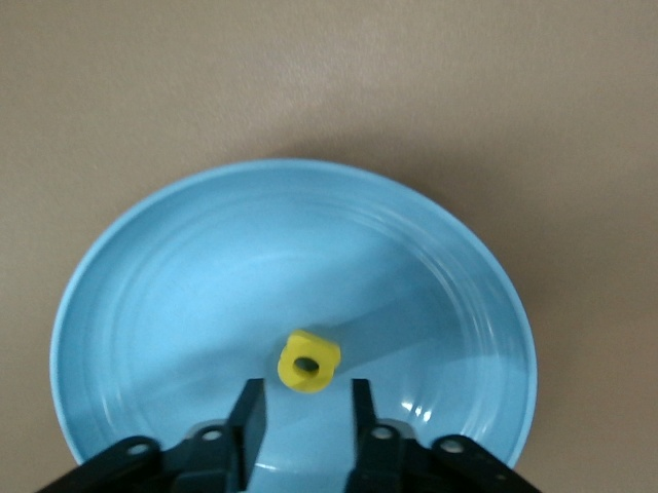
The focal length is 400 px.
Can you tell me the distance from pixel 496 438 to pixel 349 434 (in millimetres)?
67

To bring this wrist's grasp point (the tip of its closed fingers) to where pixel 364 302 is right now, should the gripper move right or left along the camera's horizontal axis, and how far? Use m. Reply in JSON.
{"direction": "right", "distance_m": 0.024}

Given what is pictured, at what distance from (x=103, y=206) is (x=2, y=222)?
0.045 m

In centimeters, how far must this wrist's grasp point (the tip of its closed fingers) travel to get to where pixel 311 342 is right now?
2.4

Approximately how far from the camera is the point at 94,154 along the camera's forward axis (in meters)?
0.162

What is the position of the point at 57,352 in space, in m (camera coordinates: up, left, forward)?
(-0.040, 0.108, 0.156)

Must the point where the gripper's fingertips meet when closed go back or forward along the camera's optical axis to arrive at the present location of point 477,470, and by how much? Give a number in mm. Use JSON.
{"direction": "back", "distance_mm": 66}

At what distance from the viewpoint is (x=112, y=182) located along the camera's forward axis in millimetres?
165

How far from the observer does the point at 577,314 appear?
18.1 cm

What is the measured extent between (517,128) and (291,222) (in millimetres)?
99

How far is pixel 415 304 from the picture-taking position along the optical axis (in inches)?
6.79

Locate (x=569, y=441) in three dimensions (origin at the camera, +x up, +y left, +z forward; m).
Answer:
(-0.095, -0.119, 0.198)

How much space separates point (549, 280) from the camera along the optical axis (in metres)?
0.176

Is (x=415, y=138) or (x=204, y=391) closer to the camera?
(x=415, y=138)

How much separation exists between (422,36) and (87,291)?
0.535 ft

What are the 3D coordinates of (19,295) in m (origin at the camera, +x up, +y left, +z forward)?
(-0.020, 0.141, 0.178)

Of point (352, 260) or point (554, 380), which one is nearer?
point (352, 260)

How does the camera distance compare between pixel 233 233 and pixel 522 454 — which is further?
pixel 522 454

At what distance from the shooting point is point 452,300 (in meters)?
0.167

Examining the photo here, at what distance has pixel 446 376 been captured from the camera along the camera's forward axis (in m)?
0.180

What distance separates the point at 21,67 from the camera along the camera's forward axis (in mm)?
154

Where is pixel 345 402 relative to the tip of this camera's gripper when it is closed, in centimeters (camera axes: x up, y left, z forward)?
(-0.8, -1.7, 2.2)

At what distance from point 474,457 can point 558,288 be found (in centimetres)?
10.5

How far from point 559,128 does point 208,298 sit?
162mm

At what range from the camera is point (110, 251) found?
151 mm
